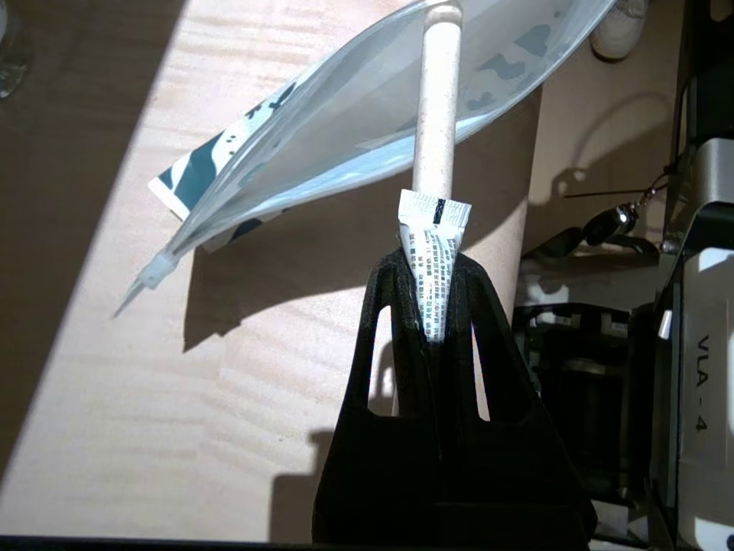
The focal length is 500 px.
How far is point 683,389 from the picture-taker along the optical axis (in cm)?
33.1

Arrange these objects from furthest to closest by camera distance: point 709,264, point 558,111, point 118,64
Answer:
1. point 558,111
2. point 709,264
3. point 118,64

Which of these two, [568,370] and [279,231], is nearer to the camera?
[279,231]

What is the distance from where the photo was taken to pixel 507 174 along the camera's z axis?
0.259 m

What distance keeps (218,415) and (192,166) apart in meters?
0.121

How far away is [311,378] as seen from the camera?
0.226m

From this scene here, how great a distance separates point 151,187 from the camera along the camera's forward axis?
0.249 meters

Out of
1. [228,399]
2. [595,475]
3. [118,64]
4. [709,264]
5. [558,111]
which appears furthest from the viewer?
[558,111]

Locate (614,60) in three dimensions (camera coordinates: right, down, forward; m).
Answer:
(0.561, -0.487, 1.113)

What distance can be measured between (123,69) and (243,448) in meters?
0.211

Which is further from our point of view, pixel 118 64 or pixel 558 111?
pixel 558 111

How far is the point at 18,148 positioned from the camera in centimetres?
26.2

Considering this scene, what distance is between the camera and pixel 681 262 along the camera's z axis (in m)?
0.359

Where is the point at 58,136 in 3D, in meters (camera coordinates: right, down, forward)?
(-0.161, -0.072, 0.264)

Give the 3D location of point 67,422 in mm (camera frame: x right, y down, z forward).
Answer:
(-133, 66, 222)

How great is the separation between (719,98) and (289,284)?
0.360 metres

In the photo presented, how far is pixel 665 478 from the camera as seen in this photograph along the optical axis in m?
0.326

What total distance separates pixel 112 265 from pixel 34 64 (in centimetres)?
12.9

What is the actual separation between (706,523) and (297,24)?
0.378 meters

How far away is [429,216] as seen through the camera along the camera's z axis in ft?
0.359

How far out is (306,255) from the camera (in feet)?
0.796

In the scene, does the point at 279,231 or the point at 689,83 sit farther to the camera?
the point at 689,83
